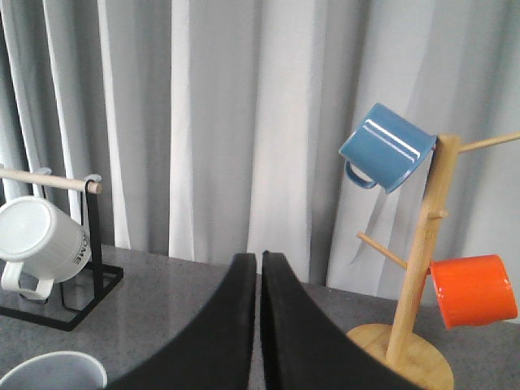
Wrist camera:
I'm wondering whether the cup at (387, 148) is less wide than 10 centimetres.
Yes.
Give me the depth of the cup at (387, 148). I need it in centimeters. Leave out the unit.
37.7
